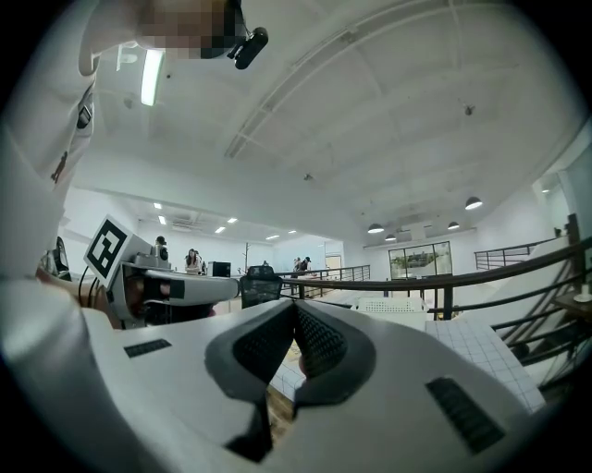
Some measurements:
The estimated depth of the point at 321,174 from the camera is 365.0 centimetres.
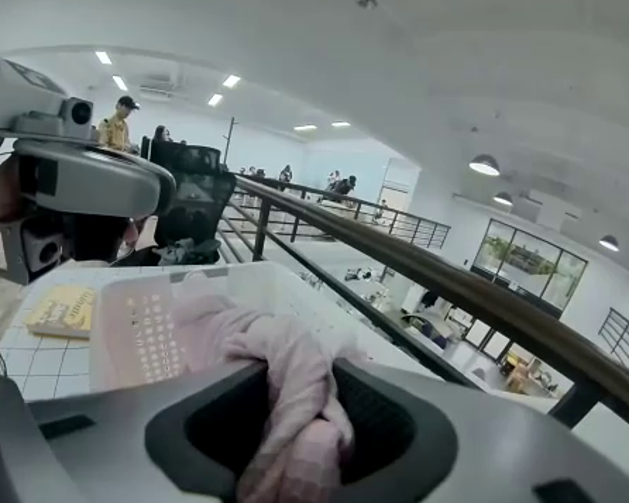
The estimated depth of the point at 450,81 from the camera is 265.8 centimetres.
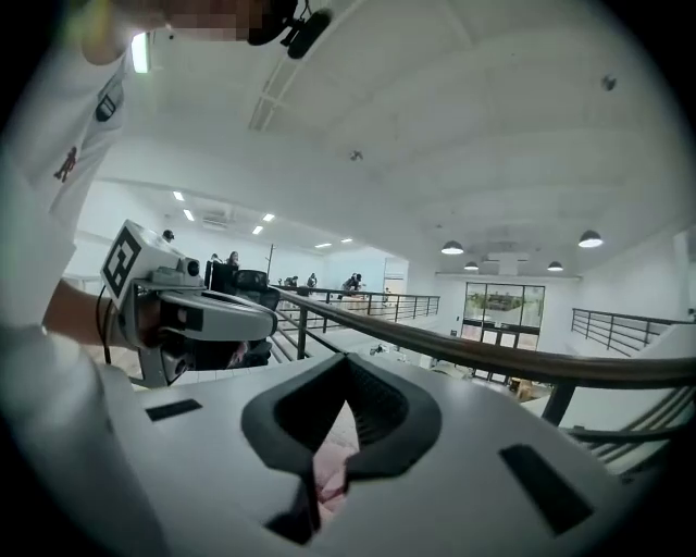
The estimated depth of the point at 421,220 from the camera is 477.3 centimetres.
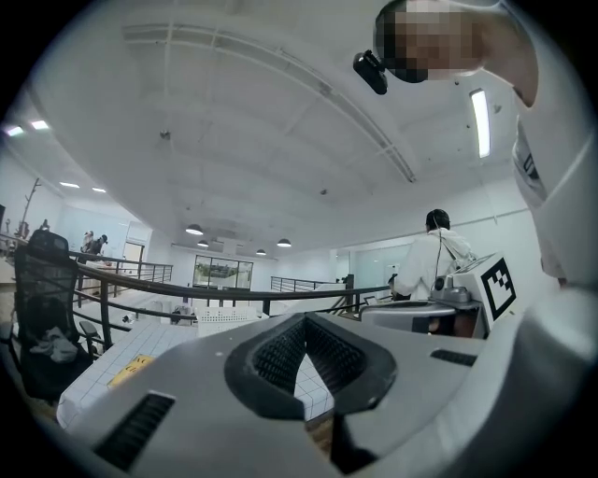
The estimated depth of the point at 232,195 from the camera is 426.3 centimetres.
